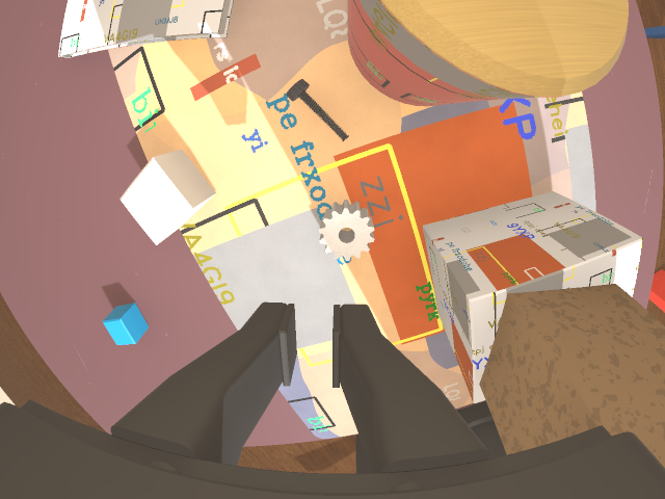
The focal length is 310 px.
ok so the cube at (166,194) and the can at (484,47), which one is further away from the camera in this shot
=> The cube.
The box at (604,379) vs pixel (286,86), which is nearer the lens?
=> The box at (604,379).
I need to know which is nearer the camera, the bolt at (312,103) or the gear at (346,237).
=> The bolt.
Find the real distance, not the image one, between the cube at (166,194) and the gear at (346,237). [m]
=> Approx. 0.097 m.
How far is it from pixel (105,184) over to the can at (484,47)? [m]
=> Approx. 0.224 m.
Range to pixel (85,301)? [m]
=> Approx. 0.215 m.
